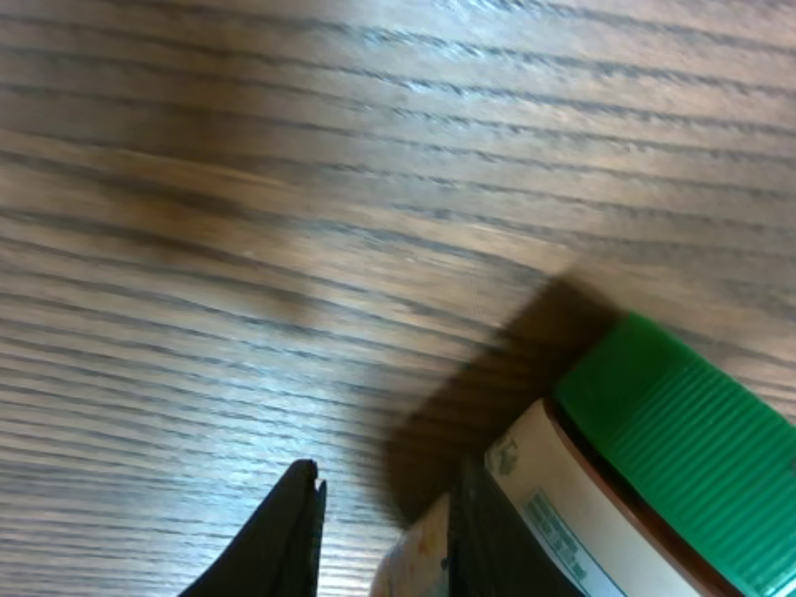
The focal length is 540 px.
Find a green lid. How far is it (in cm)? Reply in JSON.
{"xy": [771, 508], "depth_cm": 7.9}
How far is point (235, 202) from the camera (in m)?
0.10
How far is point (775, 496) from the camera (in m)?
0.08
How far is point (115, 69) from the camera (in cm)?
9.1
